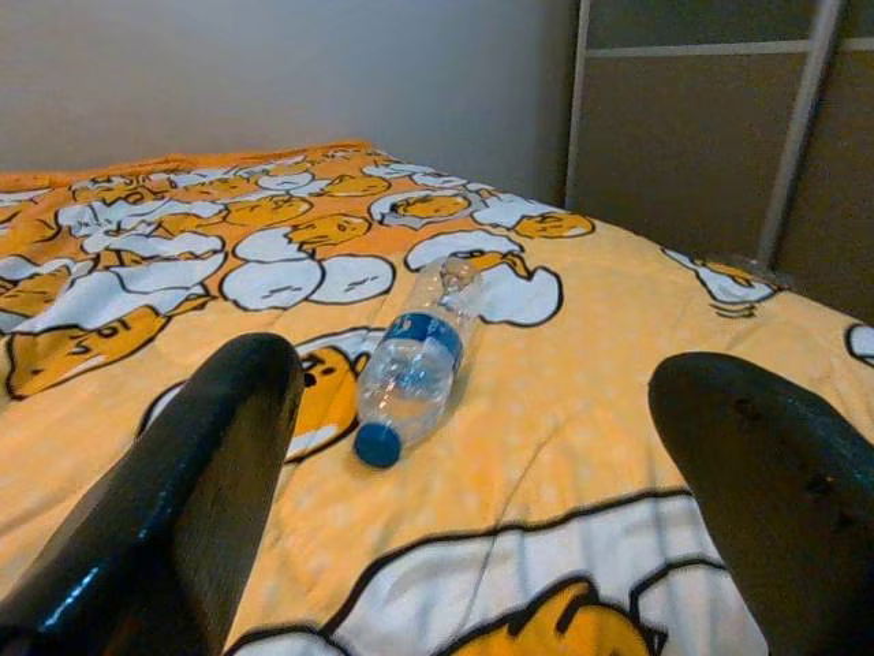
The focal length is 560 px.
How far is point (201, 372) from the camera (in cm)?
8.6
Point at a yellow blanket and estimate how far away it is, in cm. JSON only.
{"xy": [541, 526], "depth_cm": 30.3}
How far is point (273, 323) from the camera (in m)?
0.52
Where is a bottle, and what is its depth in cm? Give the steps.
Position in the image: (404, 383)
Edges: (381, 341), (452, 381)
Apparent span = √((452 − 381)² + (381 − 341)²) = 81 px
Physical span ≈ 5.7 cm
Depth = focal length × physical span ÷ apparent span = 560 × 5.7 ÷ 81 = 39.4 cm
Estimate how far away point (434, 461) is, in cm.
34.2
